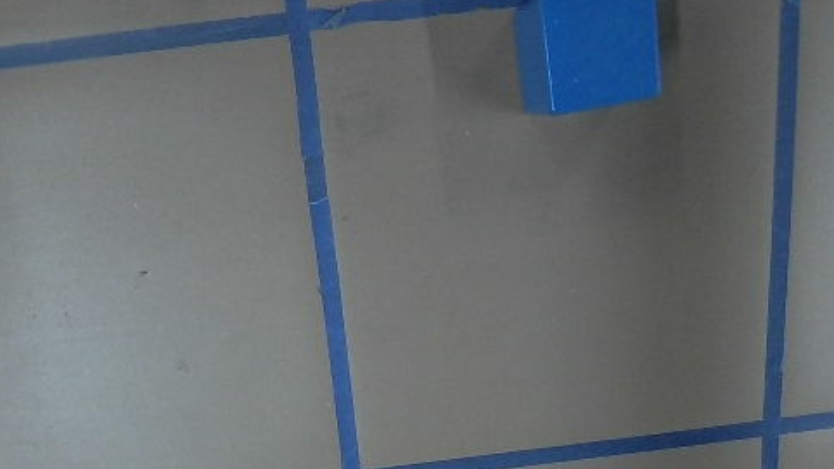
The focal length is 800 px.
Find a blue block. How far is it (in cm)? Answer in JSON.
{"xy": [587, 42], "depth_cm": 34.1}
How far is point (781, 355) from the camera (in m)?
0.44
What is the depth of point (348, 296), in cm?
42.0
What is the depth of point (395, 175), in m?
0.40
